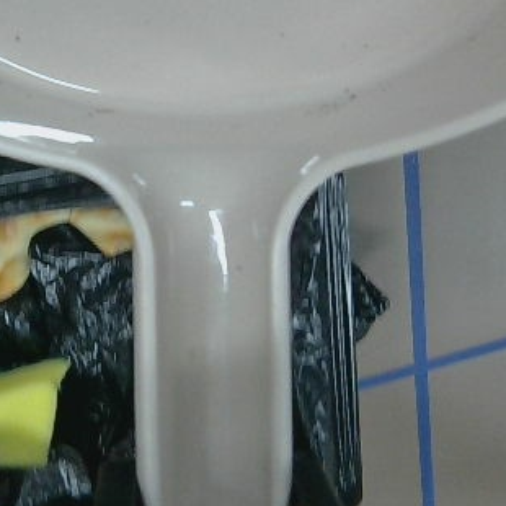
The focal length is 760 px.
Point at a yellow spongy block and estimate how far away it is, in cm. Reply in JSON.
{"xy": [13, 402], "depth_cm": 44.7}
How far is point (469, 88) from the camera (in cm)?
16.5
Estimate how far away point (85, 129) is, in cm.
17.2
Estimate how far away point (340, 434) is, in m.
0.415
